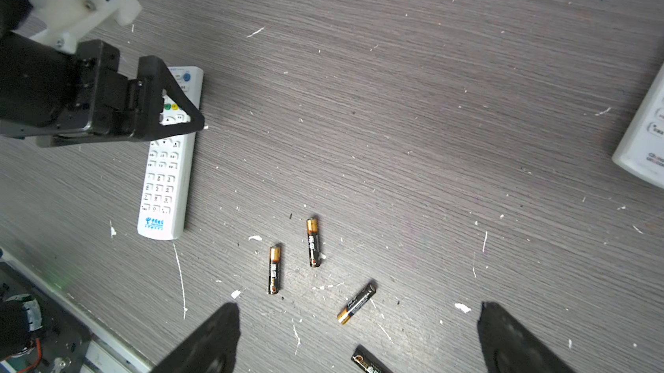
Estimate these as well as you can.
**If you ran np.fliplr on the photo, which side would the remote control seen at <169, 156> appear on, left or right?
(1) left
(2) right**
(2) right

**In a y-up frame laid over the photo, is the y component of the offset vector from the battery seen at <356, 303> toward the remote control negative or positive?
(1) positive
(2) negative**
(1) positive

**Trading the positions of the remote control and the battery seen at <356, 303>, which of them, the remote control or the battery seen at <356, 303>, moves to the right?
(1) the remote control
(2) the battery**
(1) the remote control

